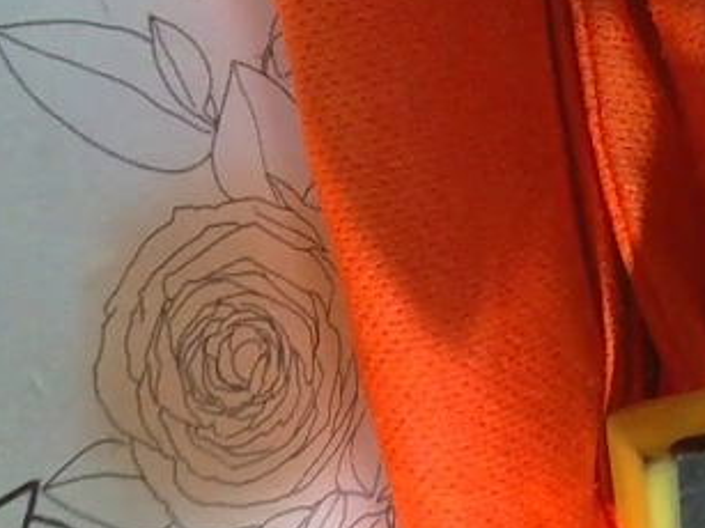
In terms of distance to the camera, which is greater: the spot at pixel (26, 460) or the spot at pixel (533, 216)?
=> spot at pixel (533, 216)
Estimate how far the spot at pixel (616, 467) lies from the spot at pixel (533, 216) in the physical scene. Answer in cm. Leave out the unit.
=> 3.6
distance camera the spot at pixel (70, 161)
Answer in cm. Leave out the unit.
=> 9.8
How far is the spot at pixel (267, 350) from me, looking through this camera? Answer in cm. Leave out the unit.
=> 11.3
